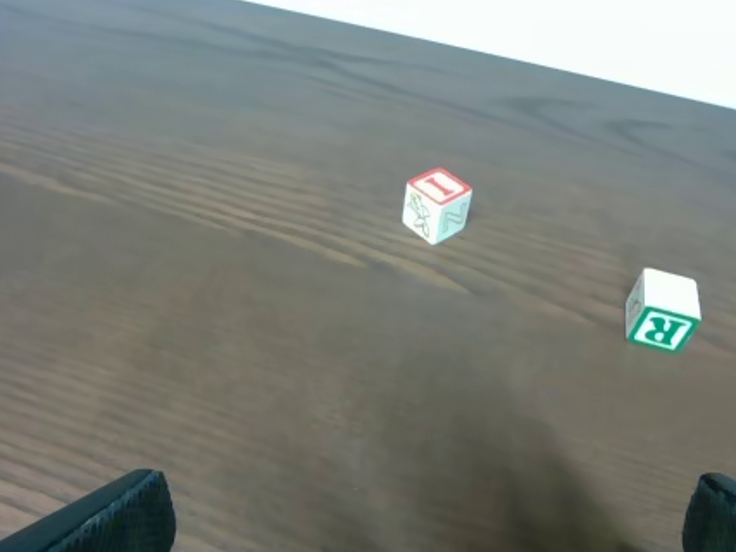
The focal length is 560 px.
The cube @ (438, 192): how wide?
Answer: 4 cm
